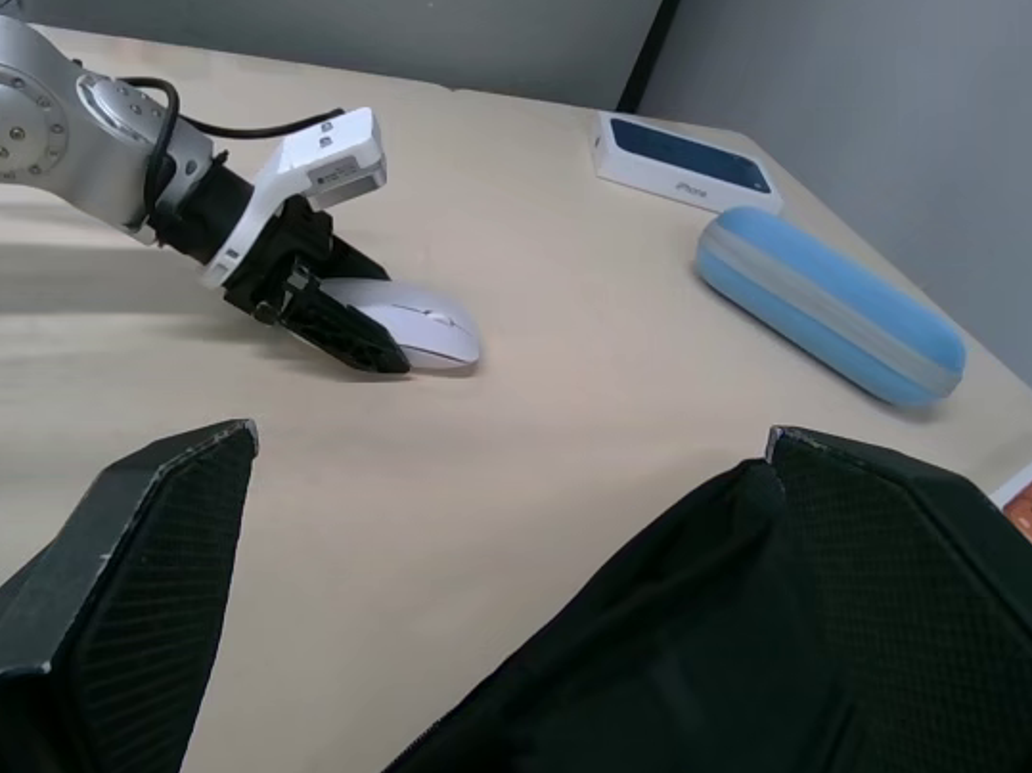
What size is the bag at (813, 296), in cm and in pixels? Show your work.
Physical size ≈ 19.5 cm
Edges: (707, 229), (955, 386)
Size in pixels = √((955 - 707)² + (386 - 229)²) = 294 px
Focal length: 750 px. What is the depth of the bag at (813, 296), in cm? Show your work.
Distance = focal length × physical size / size in pixels = 750 × 19.5 / 294 = 49.7 cm
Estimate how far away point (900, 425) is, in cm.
49.7
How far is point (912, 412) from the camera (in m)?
0.52
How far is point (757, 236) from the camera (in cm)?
53.6
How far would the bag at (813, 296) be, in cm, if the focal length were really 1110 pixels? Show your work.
Distance = focal length × physical size / size in pixels = 1110 × 19.5 / 294 = 73.6 cm
